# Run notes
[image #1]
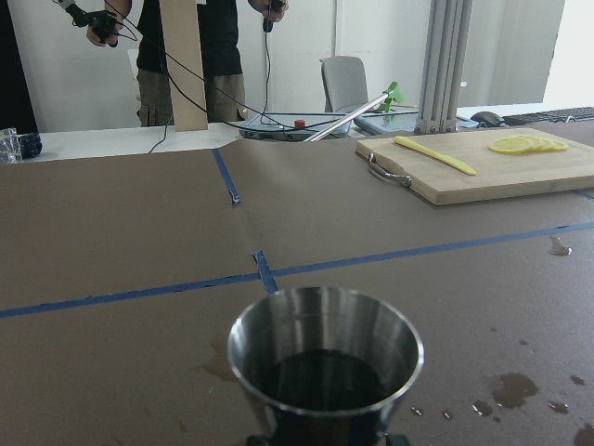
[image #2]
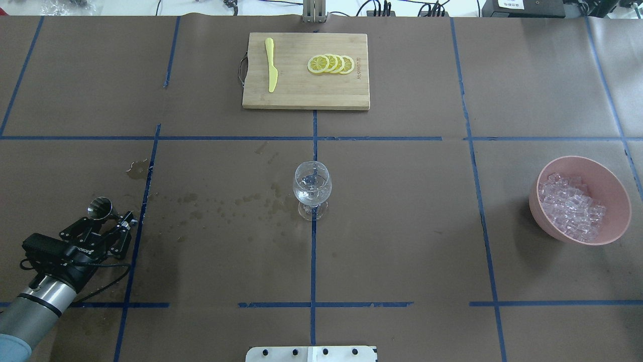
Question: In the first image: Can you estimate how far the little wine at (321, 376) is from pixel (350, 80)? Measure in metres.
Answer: 2.195 meters.

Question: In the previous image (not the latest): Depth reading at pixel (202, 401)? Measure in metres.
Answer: 0.238 meters.

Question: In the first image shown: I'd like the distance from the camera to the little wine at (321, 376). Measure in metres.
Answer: 0.151 meters.

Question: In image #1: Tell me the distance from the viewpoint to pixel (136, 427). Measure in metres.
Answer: 0.223 meters.

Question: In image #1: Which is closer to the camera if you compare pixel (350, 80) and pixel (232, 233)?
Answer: Pixel (232, 233).

